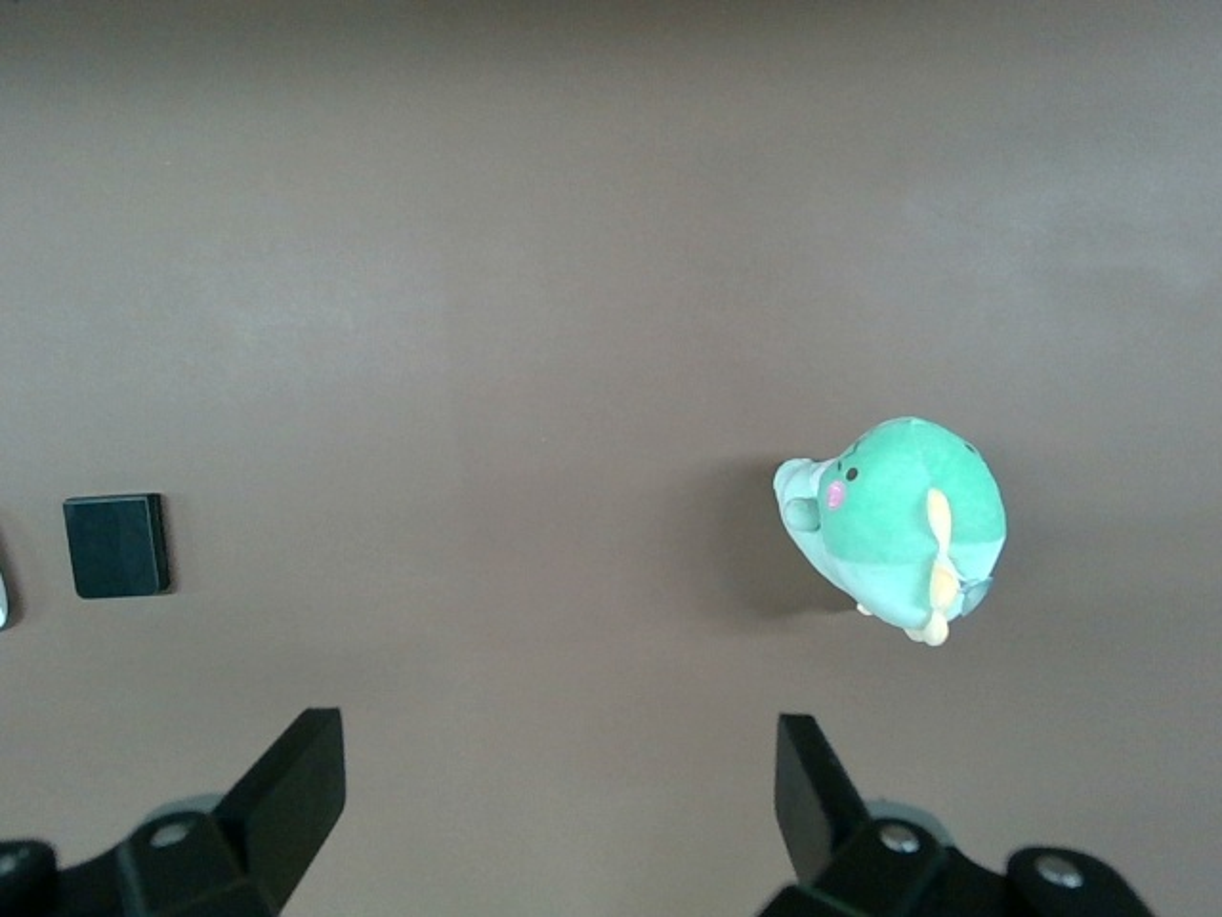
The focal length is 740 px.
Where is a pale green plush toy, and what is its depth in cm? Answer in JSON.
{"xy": [898, 520], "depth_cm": 40.7}
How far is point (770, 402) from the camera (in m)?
0.581
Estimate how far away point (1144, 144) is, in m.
0.547
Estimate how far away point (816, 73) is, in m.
0.552
